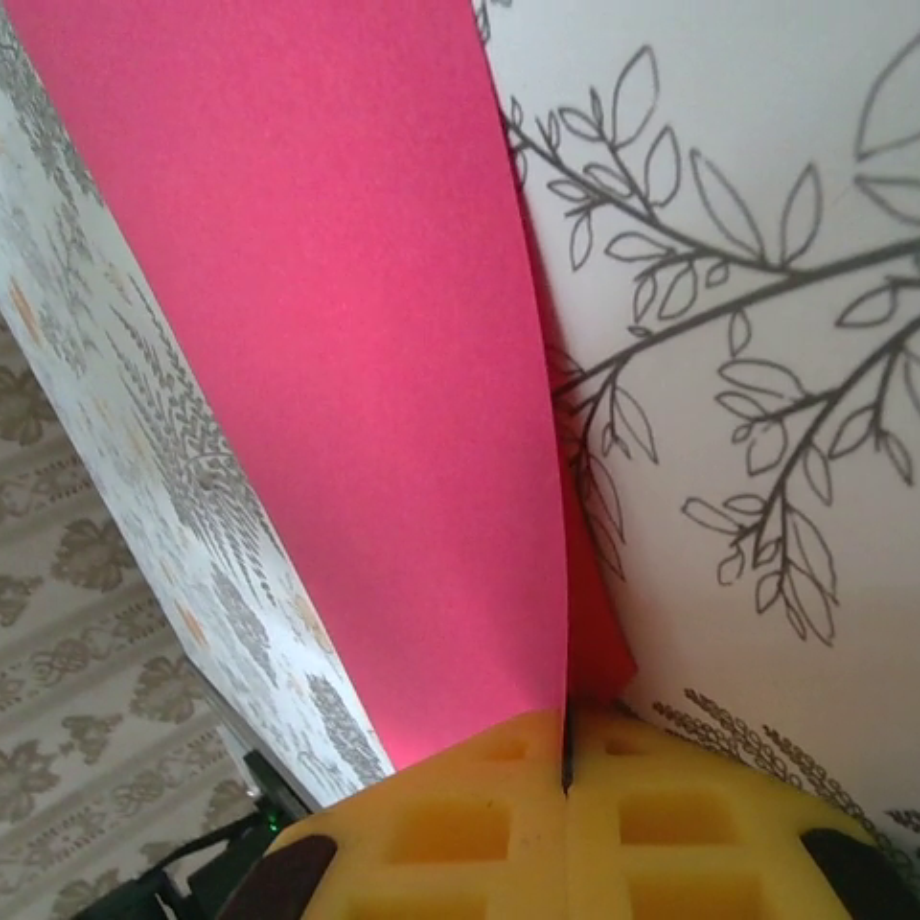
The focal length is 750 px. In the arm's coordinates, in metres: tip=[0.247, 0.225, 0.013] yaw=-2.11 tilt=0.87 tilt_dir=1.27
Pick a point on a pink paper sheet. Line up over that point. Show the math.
Pink paper sheet: at (298, 163)
Going straight down, the gripper lands at: (592, 724)
Error right in the image ≈ -0.047 m
Error up in the image ≈ 0.061 m
Image right, in the arm's axes = (cos(yaw), sin(yaw)) = (cos(-2.11), sin(-2.11)) = (-0.513, -0.858)
Image up, in the arm's axes = (-sin(yaw), cos(yaw)) = (0.858, -0.513)
Move = error right × image right + error up × image up = -0.047 × (-0.513, -0.858) + 0.061 × (0.858, -0.513) = (0.076, 0.009) m
Target = tip + move = (0.247, 0.225) + (0.076, 0.009) = (0.323, 0.234) m
Distance to move = √(0.076² + 0.009²) = 0.077 m
Lined up to begin with (within 0.02 m)? 0.077 ≥ 0.02, so no
